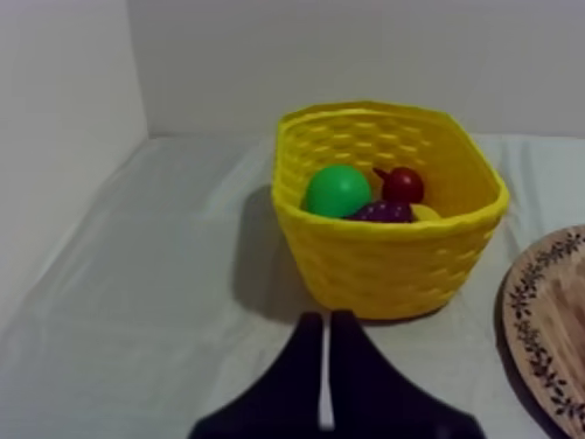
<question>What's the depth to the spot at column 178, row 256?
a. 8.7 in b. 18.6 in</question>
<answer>b. 18.6 in</answer>
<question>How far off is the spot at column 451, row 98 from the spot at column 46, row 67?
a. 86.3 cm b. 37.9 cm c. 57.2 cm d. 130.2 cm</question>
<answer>c. 57.2 cm</answer>
